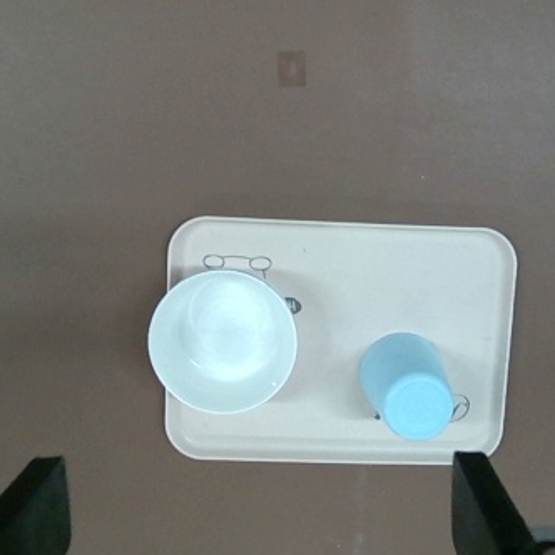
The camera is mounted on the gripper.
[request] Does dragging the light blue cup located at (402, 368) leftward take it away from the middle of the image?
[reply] no
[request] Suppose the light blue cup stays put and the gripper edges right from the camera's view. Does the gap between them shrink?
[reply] yes
